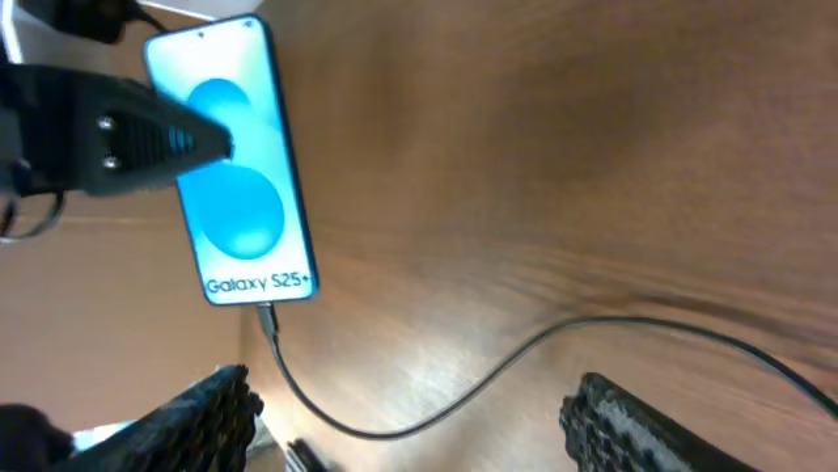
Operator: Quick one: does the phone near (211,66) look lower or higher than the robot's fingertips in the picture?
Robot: The phone near (211,66) is higher in the picture.
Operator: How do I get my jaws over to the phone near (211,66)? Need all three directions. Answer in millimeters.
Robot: Roughly 112 millimeters left, 59 millimeters up and 174 millimeters forward.
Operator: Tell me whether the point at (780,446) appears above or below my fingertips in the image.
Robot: In the image, the point at (780,446) is below the fingertips.
